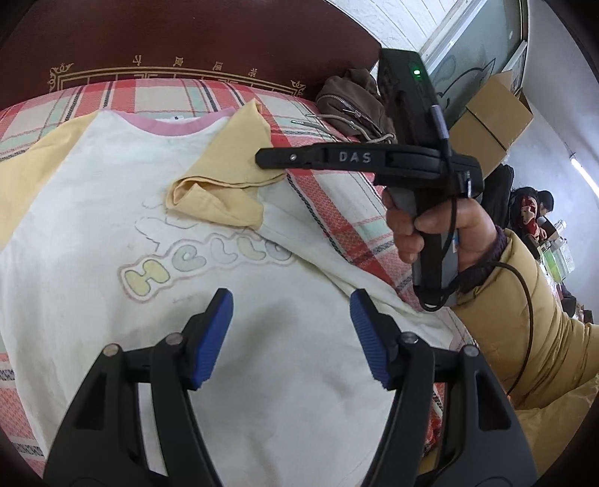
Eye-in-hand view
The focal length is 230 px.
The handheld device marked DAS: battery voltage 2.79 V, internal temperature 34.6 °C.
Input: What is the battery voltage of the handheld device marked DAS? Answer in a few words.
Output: 2.79 V
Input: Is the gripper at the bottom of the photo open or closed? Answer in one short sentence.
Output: The gripper is open.
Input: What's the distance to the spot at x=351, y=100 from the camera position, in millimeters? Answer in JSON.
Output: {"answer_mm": 388}
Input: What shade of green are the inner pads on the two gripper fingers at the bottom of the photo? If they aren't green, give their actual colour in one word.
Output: Blue
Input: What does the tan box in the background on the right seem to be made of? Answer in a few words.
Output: Cardboard
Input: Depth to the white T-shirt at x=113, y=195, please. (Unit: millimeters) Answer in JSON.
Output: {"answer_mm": 137}
